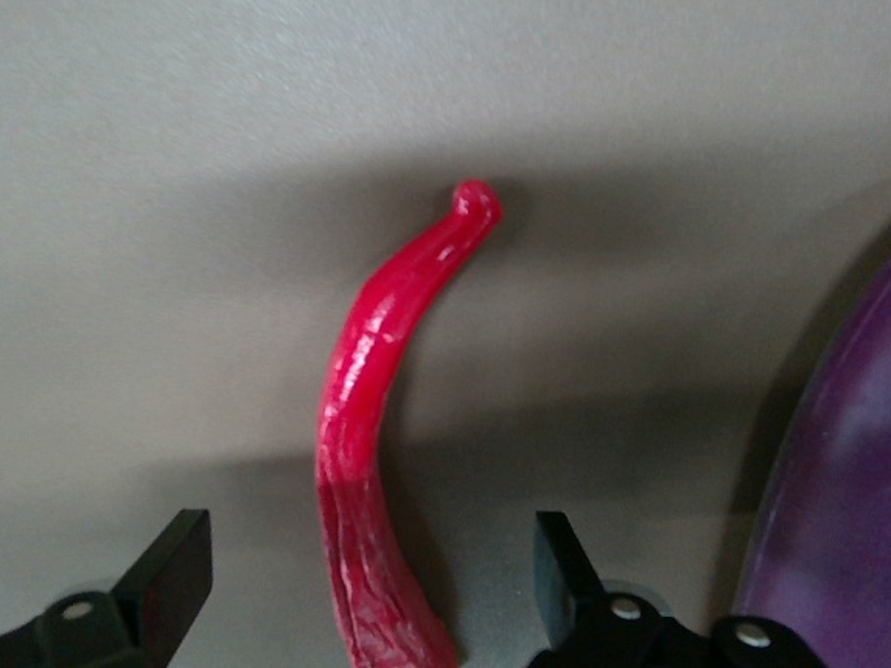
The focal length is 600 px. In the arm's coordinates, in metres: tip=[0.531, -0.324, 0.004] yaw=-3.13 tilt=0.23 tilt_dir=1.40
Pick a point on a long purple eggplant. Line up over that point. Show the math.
Long purple eggplant: at (826, 552)
Going straight down, the gripper lands at: (372, 529)
Gap right in the image ≈ 0.108 m
Gap up in the image ≈ 0.009 m (as if seen from straight overhead; perspective puts the point's pixel below the landing spot)
Image right, in the arm's axes = (cos(yaw), sin(yaw)) = (cos(-3.13), sin(-3.13)) = (-1.000, -0.012)
Image up, in the arm's axes = (-sin(yaw), cos(yaw)) = (0.012, -1.000)
Move = gap right * image right + gap up * image up = 0.108 * (-1.000, -0.012) + 0.009 * (0.012, -1.000) = (-0.108, -0.010) m
New position = tip + move = (0.531, -0.324) + (-0.108, -0.010) = (0.423, -0.334) m
Length of the move = sqrt((-0.108)^2 + (-0.010)^2) = 0.108 m
Lined up to begin with (within 0.02 m)? 0.108 >= 0.02, so no
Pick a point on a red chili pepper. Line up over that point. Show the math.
Red chili pepper: at (391, 628)
Going straight down, the gripper lands at: (372, 529)
Gap right in the image ≈ 0.005 m
Gap up in the image ≈ -0.022 m
Image right, in the arm's axes = (cos(yaw), sin(yaw)) = (cos(-3.13), sin(-3.13)) = (-1.000, -0.012)
Image up, in the arm's axes = (-sin(yaw), cos(yaw)) = (0.012, -1.000)
Move = gap right * image right + gap up * image up = 0.005 * (-1.000, -0.012) + (-0.022) * (0.012, -1.000) = (-0.005, 0.022) m
New position = tip + move = (0.531, -0.324) + (-0.005, 0.022) = (0.526, -0.302) m
Length of the move = sqrt((-0.005)^2 + 0.022^2) = 0.023 m
Lined up to begin with (within 0.02 m)? 0.023 >= 0.02, so no
